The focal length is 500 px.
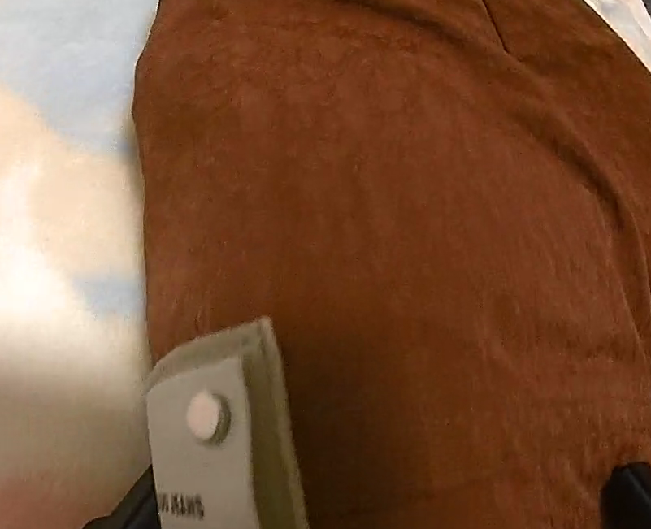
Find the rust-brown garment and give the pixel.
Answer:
(417, 257)

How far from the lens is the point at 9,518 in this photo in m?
0.091

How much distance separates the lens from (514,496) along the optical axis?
3.32 inches

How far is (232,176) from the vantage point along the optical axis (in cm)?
11.3

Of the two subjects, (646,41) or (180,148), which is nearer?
(180,148)

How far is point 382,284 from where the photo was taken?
3.83 inches

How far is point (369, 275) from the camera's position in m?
0.098

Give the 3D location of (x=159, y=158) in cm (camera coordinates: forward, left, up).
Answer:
(12.8, 4.5, 2.9)

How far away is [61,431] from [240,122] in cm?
8.5

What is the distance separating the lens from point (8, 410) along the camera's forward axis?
0.101 metres

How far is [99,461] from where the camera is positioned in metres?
0.107

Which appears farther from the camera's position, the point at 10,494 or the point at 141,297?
the point at 141,297

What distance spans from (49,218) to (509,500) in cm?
13.0

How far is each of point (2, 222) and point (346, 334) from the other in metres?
0.098

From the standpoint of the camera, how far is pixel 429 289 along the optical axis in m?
0.098

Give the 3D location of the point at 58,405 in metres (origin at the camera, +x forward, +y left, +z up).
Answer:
(0.107, 0.067, -0.032)

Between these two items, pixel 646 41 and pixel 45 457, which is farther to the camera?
pixel 646 41
